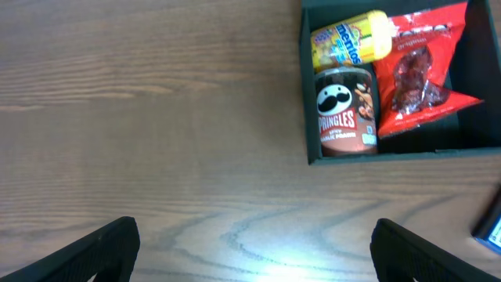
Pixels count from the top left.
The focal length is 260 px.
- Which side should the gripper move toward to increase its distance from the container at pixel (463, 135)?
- Left
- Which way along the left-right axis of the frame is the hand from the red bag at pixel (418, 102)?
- Left
